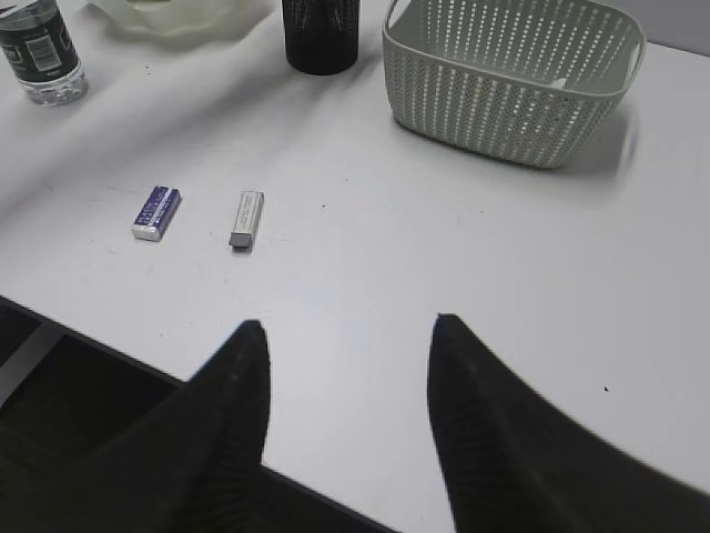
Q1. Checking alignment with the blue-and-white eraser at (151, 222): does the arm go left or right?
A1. left

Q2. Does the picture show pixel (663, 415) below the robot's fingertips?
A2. Yes.

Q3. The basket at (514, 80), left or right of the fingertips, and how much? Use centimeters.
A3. Estimate: 12.6 centimeters to the right.

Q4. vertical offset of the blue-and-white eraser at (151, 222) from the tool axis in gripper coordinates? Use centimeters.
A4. It's 8.2 centimeters down.

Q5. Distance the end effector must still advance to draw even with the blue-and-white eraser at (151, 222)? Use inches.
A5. 11.4 inches along the approach axis.

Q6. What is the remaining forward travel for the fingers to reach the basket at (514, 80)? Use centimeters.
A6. Approx. 31.7 centimeters.

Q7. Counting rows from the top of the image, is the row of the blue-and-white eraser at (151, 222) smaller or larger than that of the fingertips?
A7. The row number is smaller for the blue-and-white eraser at (151, 222).

